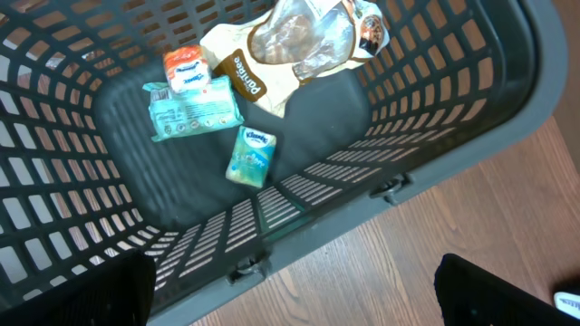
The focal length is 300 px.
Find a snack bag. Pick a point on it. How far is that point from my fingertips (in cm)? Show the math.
Where the fingertips would meet: pixel (288, 267), depth ≈ 9.5 cm
Snack bag: pixel (188, 75), depth ≈ 35.7 cm
Ahead = object depth − fingertip depth = 35.7 − 9.5 = 26.2 cm
Right of the fingertips ≈ -12.4 cm
Down from the fingertips ≈ -14.1 cm
Distance = √(ahead² + right² + down²) = √(26.2² + (-12.4)² + (-14.1)²) = 32.2 cm
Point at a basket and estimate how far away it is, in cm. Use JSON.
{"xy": [395, 122], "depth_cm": 36.4}
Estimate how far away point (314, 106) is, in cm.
43.7
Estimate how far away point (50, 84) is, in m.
0.32
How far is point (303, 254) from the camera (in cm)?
18.3
